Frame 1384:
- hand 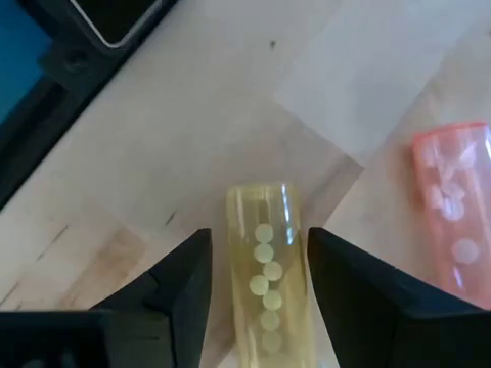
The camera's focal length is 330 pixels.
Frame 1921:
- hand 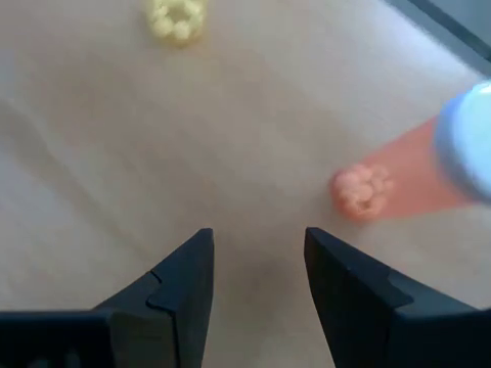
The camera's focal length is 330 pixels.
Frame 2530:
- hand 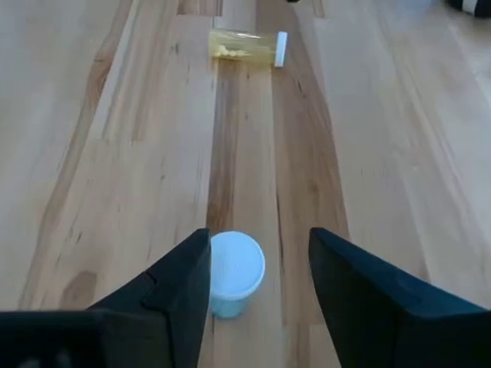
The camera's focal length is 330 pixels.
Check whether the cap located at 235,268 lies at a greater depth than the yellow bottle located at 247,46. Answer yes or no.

No.

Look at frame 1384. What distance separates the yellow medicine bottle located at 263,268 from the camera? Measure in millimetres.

112

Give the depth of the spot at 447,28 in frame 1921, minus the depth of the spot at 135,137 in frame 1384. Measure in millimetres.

43

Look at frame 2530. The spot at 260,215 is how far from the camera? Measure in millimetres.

210

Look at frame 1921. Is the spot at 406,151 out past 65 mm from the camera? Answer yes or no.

Yes.

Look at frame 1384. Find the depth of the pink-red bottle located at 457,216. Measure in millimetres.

117

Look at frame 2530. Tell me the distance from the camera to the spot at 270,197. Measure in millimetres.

217

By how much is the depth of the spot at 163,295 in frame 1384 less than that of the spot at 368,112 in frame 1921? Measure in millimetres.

72

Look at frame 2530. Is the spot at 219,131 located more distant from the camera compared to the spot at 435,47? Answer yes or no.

No.

